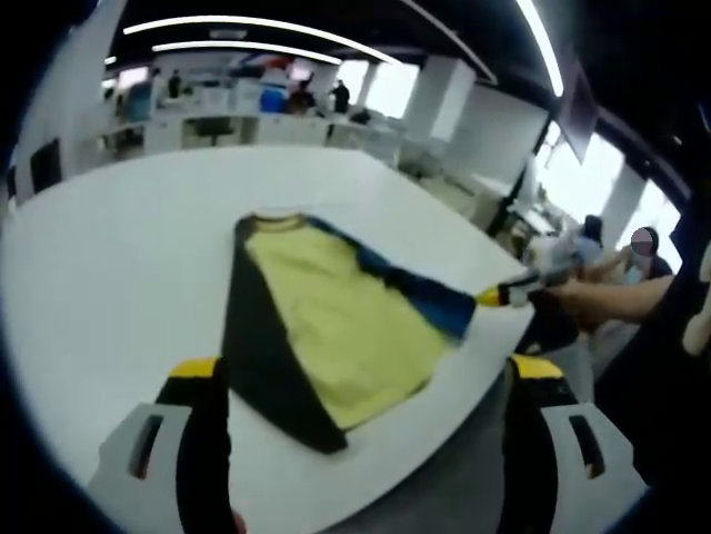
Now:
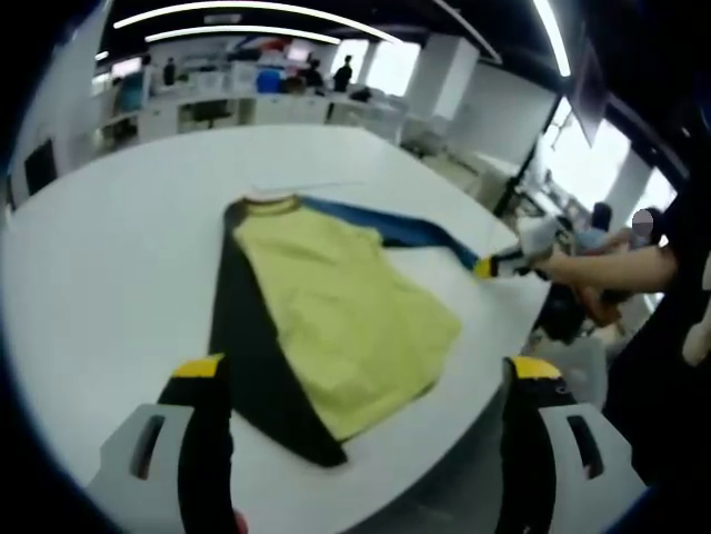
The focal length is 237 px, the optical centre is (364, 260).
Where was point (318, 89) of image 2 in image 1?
[319, 110]
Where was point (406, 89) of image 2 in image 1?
[404, 111]
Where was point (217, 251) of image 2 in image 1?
[228, 262]
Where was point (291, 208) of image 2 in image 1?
[297, 226]
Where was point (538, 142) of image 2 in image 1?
[530, 162]
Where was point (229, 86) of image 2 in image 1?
[233, 103]
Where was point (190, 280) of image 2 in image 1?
[204, 287]
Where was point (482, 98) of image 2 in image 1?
[478, 119]
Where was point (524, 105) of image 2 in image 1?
[519, 125]
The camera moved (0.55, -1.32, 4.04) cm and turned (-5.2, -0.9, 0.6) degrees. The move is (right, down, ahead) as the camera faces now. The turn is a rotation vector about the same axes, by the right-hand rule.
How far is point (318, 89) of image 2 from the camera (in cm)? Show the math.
Match in image 1: (319, 110)
Lens distortion: too large to triangulate
Depth ≈ 213.9 cm
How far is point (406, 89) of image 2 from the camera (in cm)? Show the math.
Match in image 1: (404, 111)
Lens distortion: too large to triangulate
Depth ≈ 467.7 cm
